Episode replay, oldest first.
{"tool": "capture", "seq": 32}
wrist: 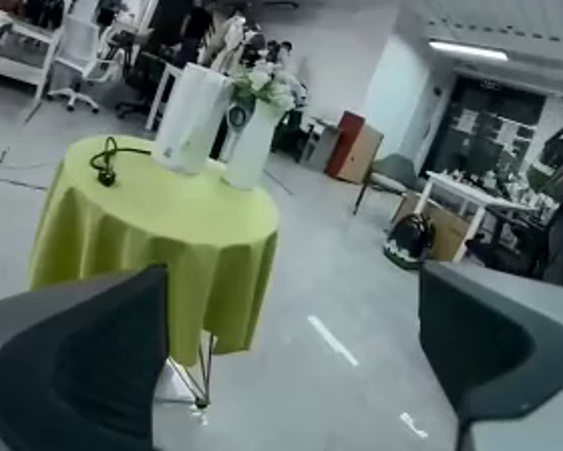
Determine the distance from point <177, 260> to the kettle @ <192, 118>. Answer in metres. 0.324 m
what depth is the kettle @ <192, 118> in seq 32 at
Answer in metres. 0.630 m
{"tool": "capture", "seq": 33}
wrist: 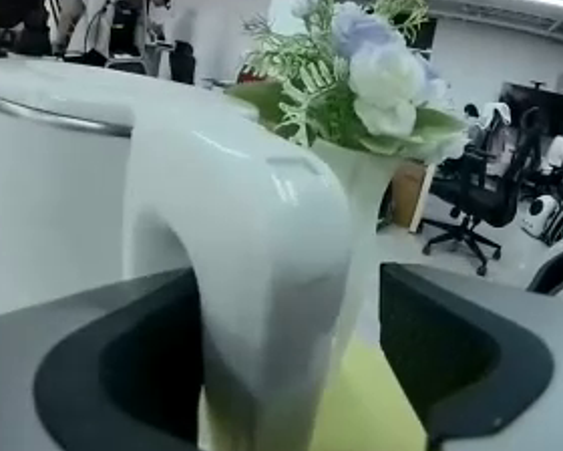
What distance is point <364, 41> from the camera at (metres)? 0.133 m
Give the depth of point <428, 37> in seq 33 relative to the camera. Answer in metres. 3.975 m
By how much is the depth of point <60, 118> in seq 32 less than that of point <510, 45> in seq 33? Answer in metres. 1.301 m
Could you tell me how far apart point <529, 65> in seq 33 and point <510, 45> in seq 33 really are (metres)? 0.472 m
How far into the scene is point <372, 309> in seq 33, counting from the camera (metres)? 1.395 m
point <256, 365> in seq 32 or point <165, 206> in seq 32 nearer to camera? Point <165, 206> in seq 32
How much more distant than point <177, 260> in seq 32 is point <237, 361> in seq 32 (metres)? 0.614 m
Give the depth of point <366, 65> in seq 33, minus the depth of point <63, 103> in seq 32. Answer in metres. -2.353 m
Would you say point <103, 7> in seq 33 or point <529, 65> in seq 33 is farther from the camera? Point <529, 65> in seq 33
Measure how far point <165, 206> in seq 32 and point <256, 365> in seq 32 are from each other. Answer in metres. 0.804 m
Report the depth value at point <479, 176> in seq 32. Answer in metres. 2.873 m
